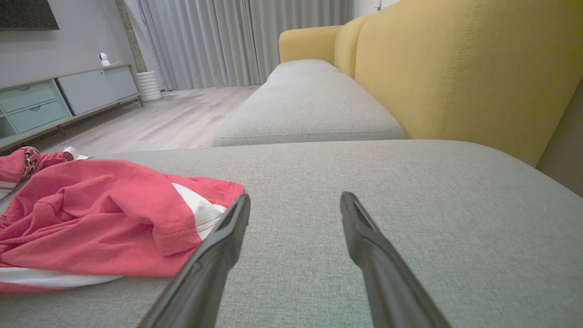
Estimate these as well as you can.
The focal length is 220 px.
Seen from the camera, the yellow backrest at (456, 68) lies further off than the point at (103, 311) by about 30.1 cm.
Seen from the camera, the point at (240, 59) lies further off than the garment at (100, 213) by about 317.0 cm.
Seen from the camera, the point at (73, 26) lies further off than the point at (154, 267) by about 196.6 cm.
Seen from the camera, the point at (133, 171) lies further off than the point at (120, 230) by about 5.2 cm.
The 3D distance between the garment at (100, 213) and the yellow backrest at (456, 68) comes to 65.9 cm.
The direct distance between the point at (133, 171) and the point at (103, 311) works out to 14.6 cm.
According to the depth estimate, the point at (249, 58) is 337.2 cm from the camera.
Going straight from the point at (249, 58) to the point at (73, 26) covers 203.1 cm.
